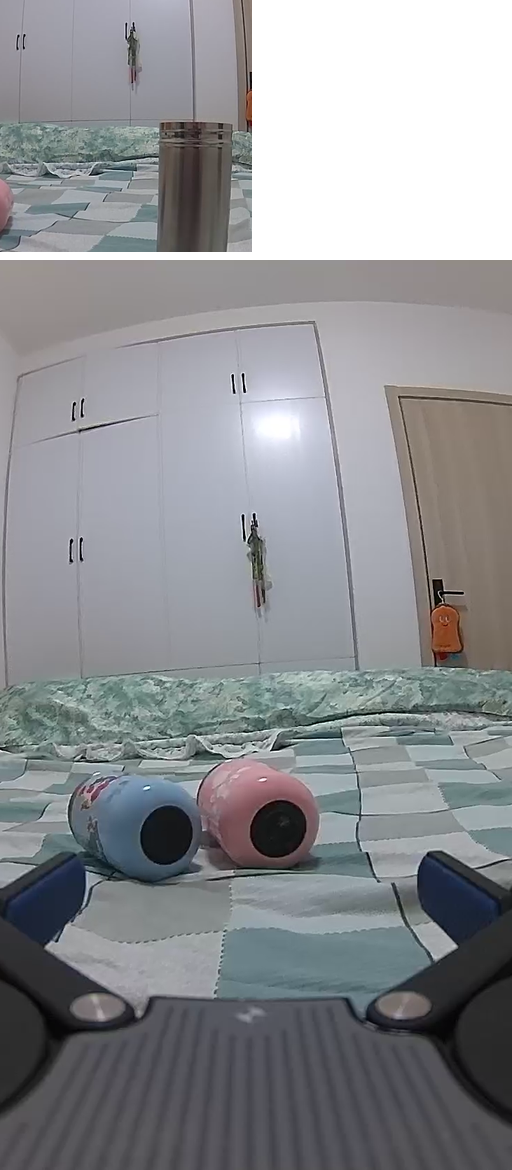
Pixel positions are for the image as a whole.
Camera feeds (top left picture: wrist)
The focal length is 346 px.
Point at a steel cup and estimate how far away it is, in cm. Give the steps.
Pixel: (192, 204)
Opposite edges: (158, 206), (230, 208)
Span in the image = √((230 - 158)² + (208 - 206)²) = 72 px
Physical span ≈ 5.9 cm
Depth = focal length × physical span / span in the image = 346 × 5.9 / 72 = 28.4 cm
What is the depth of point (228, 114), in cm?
223.0
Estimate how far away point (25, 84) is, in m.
2.482
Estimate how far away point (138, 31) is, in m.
2.276
